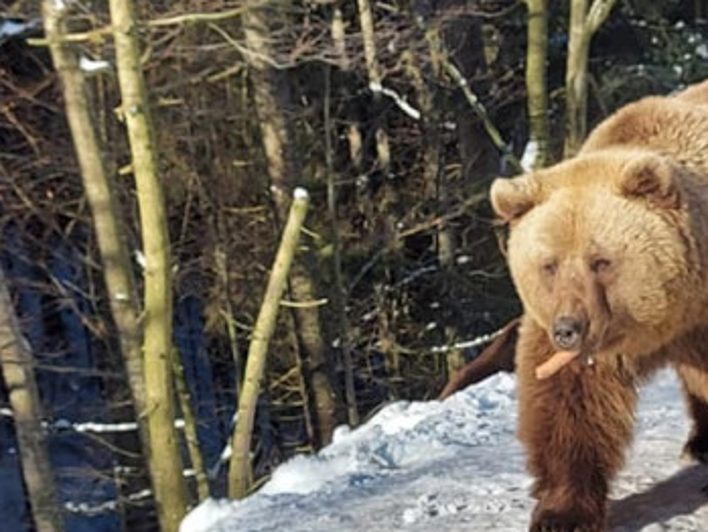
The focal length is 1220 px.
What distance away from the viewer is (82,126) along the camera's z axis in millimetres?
10512

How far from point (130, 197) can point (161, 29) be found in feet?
15.7

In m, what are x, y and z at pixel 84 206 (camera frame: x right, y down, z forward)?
(-3.20, -0.70, 15.19)

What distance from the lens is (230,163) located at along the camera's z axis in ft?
53.8

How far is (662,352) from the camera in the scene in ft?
13.5

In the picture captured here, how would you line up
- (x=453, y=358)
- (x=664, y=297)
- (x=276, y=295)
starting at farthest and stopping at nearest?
1. (x=453, y=358)
2. (x=276, y=295)
3. (x=664, y=297)

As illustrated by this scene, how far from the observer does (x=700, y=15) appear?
17630 millimetres

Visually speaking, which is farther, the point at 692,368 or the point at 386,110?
the point at 386,110

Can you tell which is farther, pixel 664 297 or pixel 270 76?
pixel 270 76

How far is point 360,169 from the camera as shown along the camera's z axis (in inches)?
704

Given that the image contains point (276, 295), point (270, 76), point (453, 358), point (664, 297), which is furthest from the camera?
point (453, 358)

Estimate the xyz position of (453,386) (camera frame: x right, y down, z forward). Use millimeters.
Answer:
(724, 880, 8849)

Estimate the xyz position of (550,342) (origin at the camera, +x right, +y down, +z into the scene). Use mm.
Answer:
(668, 257, 4098)

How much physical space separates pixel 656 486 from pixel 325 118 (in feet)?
41.3

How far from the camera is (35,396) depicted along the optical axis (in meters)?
11.4

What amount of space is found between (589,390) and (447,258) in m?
11.8

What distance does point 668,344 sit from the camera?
13.3ft

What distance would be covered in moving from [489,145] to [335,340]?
3460mm

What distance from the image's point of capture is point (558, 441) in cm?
406

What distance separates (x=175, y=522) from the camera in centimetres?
1015

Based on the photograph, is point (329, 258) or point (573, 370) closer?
point (573, 370)

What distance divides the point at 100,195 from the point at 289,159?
285cm

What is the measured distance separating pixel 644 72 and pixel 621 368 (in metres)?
12.8
